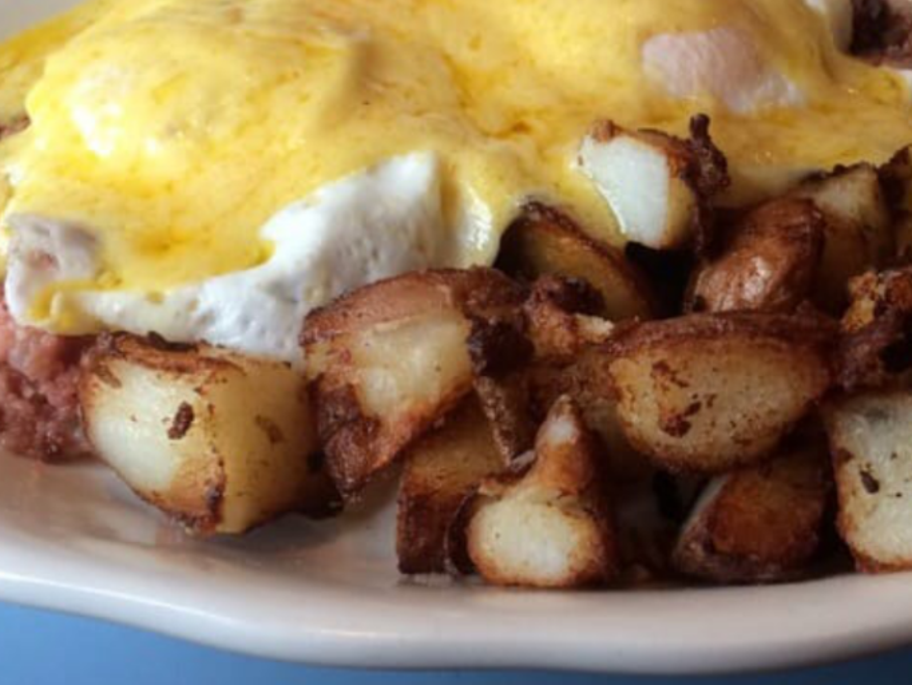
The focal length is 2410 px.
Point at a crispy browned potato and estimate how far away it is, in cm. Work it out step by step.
Pixel: (203, 431)
Endpoints: (82, 371), (334, 497)
Size in pixels = sqrt((334 - 82)^2 + (497 - 371)^2) = 282 px
Physical size ≈ 4.0 cm
Depth = focal length * physical size / size in pixels = 2410 * 4.0 / 282 = 34.2 cm
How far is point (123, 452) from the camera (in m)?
0.34
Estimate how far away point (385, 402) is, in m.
0.34
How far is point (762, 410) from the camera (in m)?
0.33
